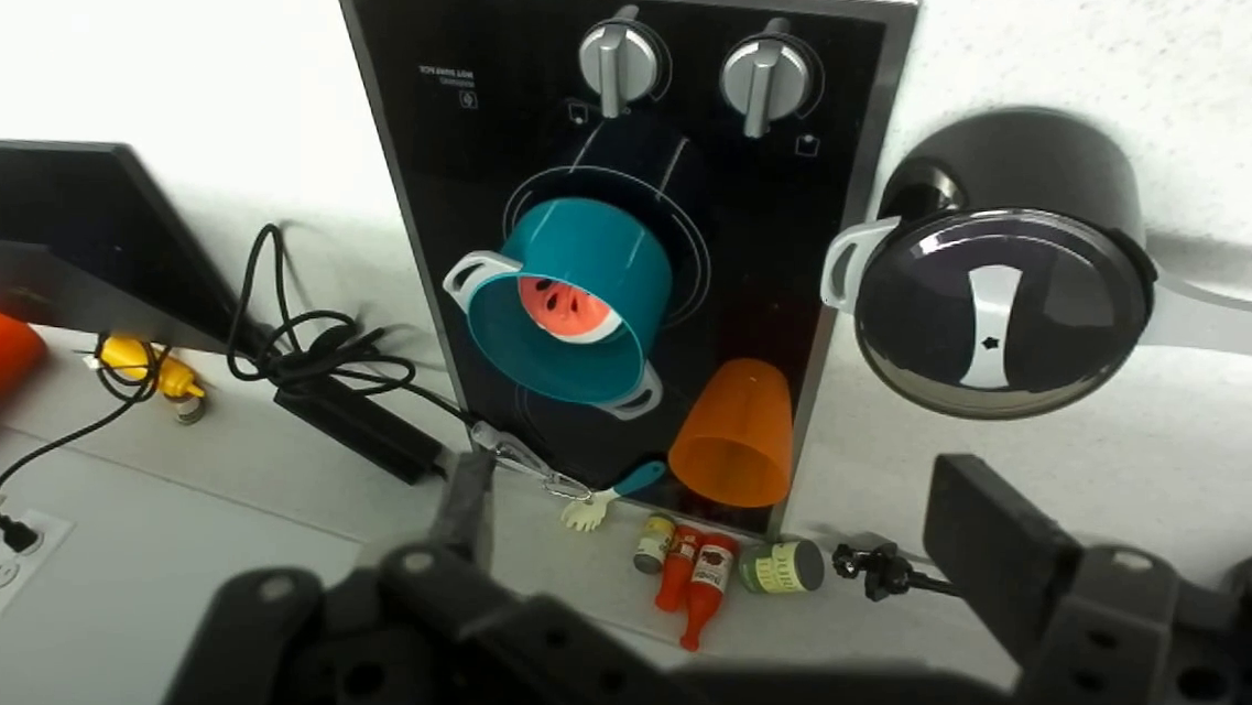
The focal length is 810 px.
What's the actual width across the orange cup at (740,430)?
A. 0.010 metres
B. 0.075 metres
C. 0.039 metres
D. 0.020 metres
B
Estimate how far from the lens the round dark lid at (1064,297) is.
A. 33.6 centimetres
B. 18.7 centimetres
A
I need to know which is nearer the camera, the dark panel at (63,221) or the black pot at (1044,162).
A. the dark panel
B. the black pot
B
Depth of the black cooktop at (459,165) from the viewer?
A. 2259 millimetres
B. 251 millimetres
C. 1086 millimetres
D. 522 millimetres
D
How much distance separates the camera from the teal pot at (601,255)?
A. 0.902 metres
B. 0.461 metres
B
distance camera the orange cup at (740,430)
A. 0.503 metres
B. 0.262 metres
A
